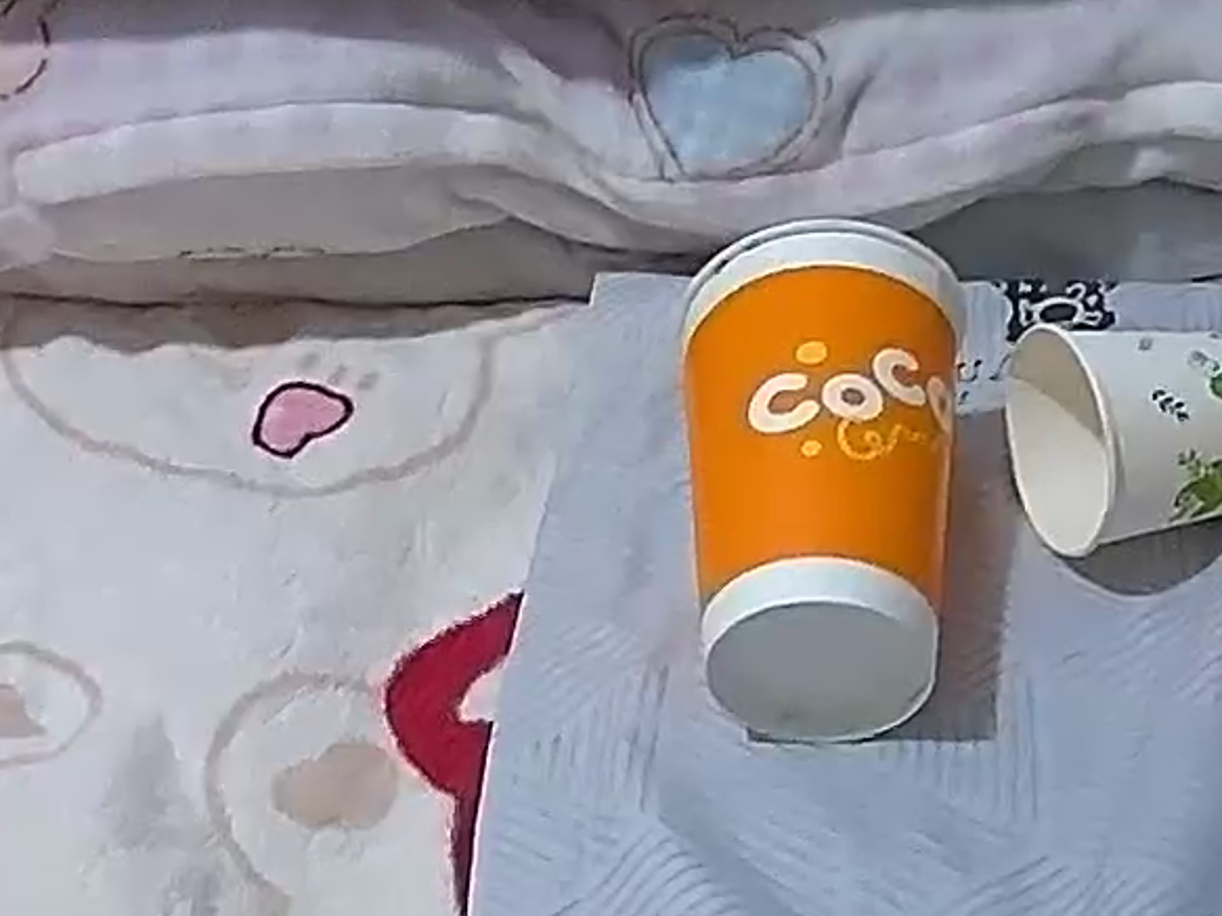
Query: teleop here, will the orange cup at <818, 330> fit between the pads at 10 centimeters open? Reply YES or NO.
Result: YES
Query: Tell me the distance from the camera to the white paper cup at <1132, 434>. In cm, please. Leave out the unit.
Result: 42.1
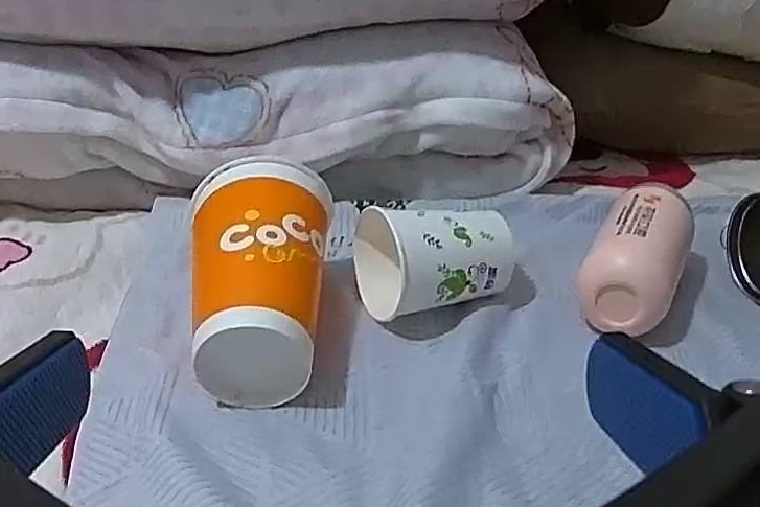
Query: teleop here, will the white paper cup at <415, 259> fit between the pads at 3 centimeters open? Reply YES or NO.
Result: NO
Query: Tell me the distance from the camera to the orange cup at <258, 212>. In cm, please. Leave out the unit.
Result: 42.3
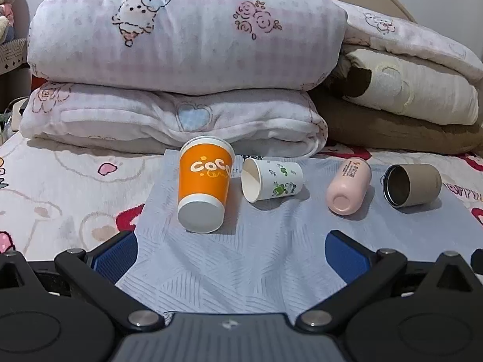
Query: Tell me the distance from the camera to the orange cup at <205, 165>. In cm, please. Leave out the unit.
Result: 40.1
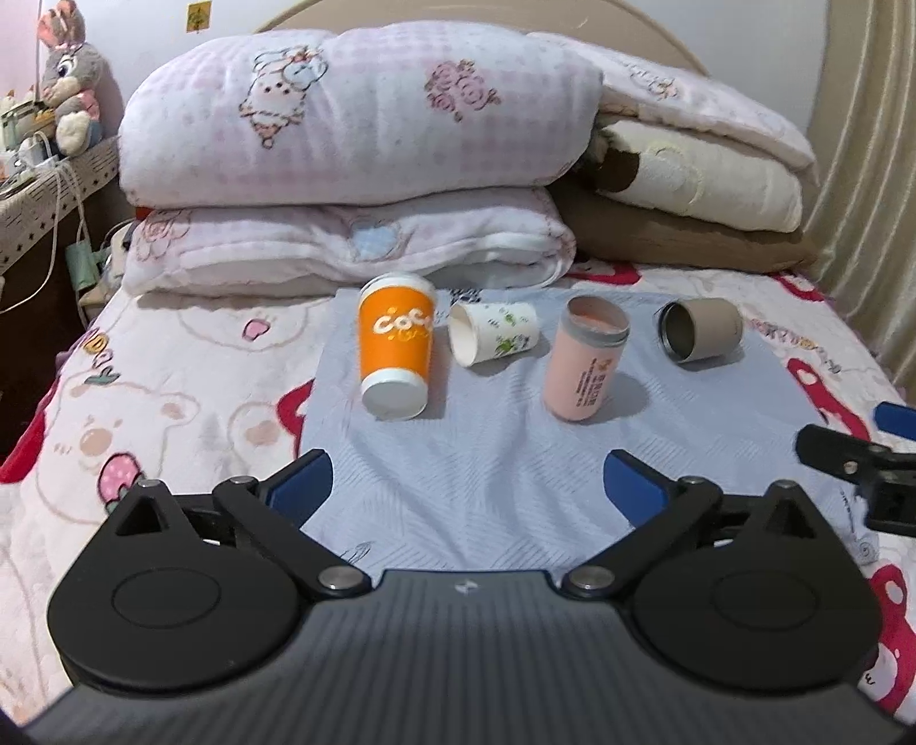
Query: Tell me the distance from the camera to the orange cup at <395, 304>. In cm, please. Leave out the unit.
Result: 41.1
